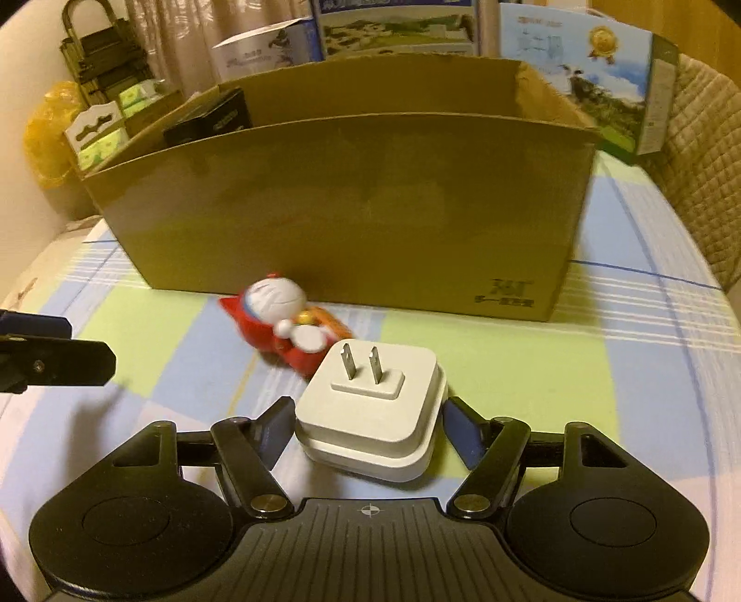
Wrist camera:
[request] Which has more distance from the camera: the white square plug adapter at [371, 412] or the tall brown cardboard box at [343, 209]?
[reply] The tall brown cardboard box.
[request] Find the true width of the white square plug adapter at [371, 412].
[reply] About 53 mm.
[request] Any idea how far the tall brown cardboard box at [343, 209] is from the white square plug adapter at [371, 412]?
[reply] About 102 mm.
